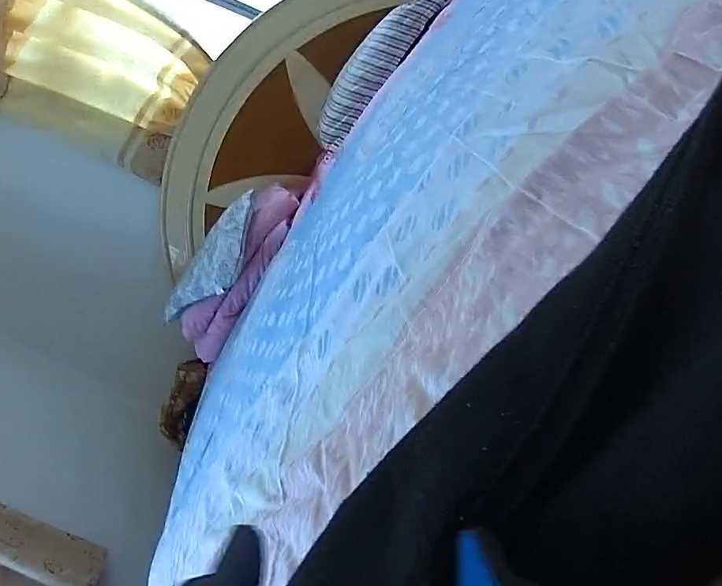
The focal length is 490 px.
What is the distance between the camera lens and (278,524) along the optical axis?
13.46 inches

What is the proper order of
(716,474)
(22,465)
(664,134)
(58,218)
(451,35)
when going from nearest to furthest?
1. (716,474)
2. (664,134)
3. (451,35)
4. (22,465)
5. (58,218)

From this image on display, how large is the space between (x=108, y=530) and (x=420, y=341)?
1860mm

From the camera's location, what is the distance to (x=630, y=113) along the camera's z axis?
21.2 centimetres

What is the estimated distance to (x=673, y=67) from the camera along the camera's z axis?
0.194m

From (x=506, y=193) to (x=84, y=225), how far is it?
2.021 meters

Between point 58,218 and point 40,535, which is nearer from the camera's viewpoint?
point 40,535

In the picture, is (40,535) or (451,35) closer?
(451,35)

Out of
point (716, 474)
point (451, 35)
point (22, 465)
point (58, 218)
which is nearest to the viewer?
point (716, 474)

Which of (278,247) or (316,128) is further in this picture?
(316,128)

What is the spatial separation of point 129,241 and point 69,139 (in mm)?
535

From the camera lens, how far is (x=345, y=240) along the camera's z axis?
25.71 inches

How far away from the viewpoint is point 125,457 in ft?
6.215

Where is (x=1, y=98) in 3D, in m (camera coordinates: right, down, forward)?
(-1.462, -0.933, 1.520)

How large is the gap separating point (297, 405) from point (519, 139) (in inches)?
12.26

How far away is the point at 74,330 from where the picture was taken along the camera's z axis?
207.4cm

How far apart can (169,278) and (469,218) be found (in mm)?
1874

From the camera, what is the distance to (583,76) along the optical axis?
28.7cm

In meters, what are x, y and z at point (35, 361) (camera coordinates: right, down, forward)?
(-1.623, 0.249, 2.024)

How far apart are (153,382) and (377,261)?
2.070 m

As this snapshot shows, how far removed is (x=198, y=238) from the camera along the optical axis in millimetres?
1874

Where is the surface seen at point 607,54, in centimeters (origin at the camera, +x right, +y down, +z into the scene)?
(16.1, -17.3, 27.1)

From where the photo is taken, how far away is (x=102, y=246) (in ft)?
6.227
